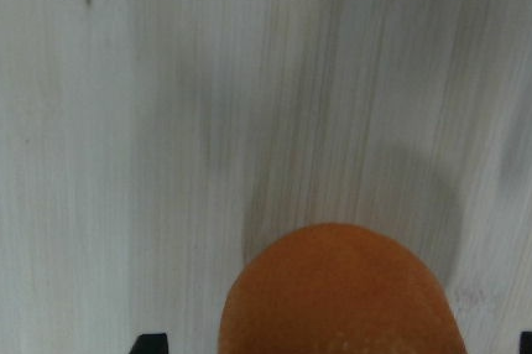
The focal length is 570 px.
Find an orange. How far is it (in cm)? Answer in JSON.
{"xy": [342, 344], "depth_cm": 13.9}
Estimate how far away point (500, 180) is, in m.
0.186
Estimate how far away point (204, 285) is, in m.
0.192
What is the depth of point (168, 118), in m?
0.168
